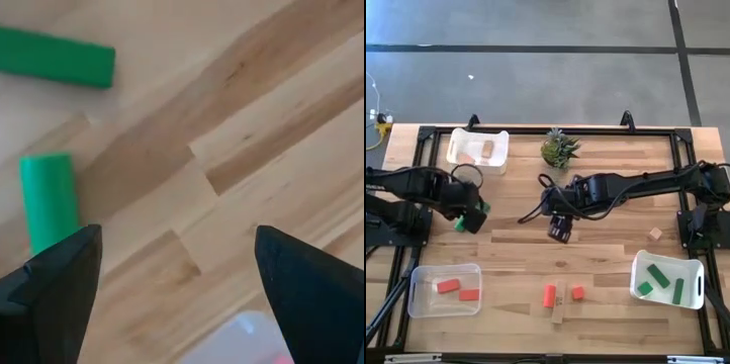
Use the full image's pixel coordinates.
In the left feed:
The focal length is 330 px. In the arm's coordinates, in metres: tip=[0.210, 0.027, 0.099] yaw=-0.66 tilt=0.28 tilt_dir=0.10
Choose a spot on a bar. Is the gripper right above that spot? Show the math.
Bar: pixel (46, 55)
Going straight down, the gripper lands at: (134, 187)
Error right in the image: about -0.053 m
Error up in the image: about 0.079 m
Image right, in the arm's axes = (cos(yaw), sin(yaw)) = (cos(-0.66), sin(-0.66)) = (0.790, -0.613)
Image up, in the arm's axes = (-sin(yaw), cos(yaw)) = (0.613, 0.790)
Move = error right * image right + error up * image up = -0.053 * (0.790, -0.613) + 0.079 * (0.613, 0.790) = (0.007, 0.095) m
New position = tip + move = (0.210, 0.027) + (0.007, 0.095) = (0.217, 0.122) m
Distance to move = sqrt(0.007^2 + 0.095^2) = 0.095 m
Lined up (within 0.02 m)? 0.095 >= 0.02, so no
